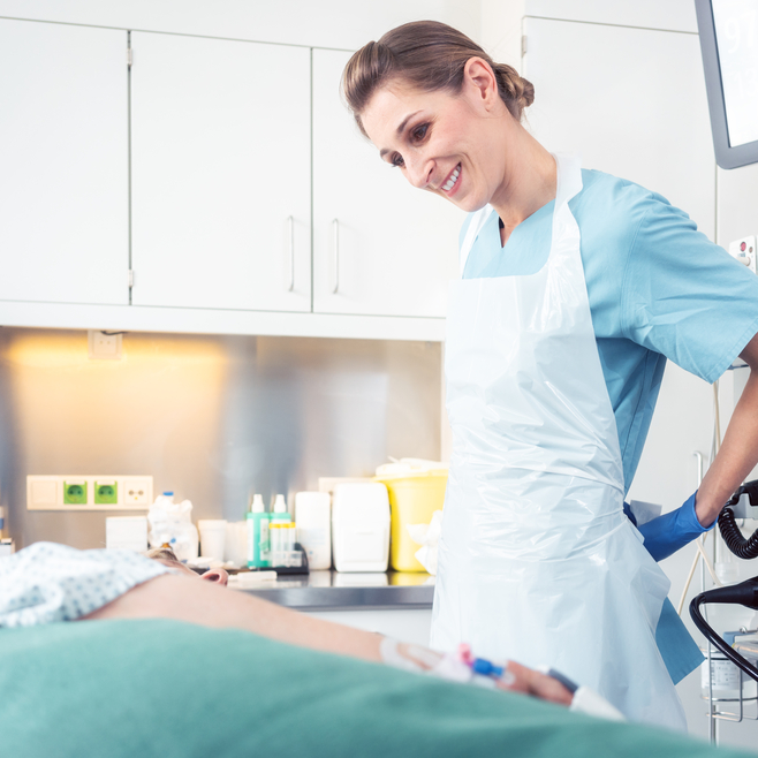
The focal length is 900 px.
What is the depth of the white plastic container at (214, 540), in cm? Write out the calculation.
Edges: (213, 519), (213, 559)
Actual span ≈ 10.2 cm
Span in the image = 559 - 519 = 40 px
Depth = focal length * actual span / span in the image = 900 * 10.2 / 40 = 229.5 cm
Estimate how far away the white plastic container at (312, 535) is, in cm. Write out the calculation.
Edges: (312, 491), (313, 570)
Actual span ≈ 19.9 cm
Span in the image = sqrt((313 - 312)^2 + (570 - 491)^2) = 79 px
Depth = focal length * actual span / span in the image = 900 * 19.9 / 79 = 226.7 cm
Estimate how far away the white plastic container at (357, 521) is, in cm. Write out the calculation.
Edges: (361, 482), (361, 571)
Actual span ≈ 22.0 cm
Span in the image = 571 - 482 = 89 px
Depth = focal length * actual span / span in the image = 900 * 22.0 / 89 = 222.5 cm
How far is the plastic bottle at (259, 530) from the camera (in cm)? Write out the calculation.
Edges: (257, 494), (258, 567)
Actual span ≈ 18.4 cm
Span in the image = sqrt((258 - 257)^2 + (567 - 494)^2) = 73 px
Depth = focal length * actual span / span in the image = 900 * 18.4 / 73 = 226.8 cm
